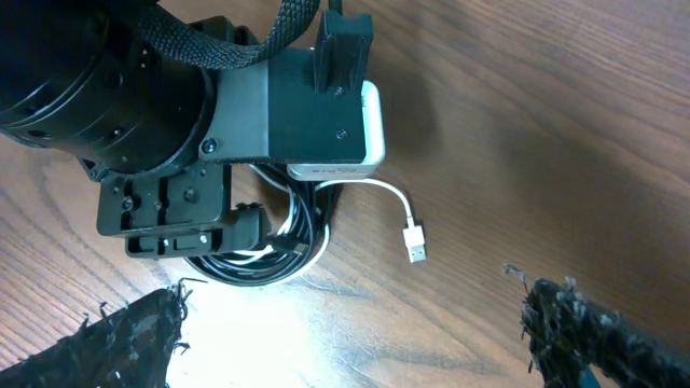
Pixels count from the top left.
Quick one: depth of the point at [171, 165]? -> Close to 143 mm.
Depth of the point at [568, 252] from the viewer? -> Depth: 266 mm.
What's the distance to the point at [228, 287] from the camera position? -> 265 mm, roughly.
